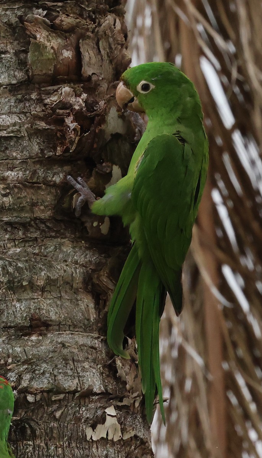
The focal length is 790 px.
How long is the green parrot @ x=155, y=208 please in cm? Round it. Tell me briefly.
The longest visible dimension of the green parrot @ x=155, y=208 is 29 centimeters.
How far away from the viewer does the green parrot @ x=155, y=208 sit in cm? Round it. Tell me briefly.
The z-distance from the camera to the green parrot @ x=155, y=208 is 64 centimeters.
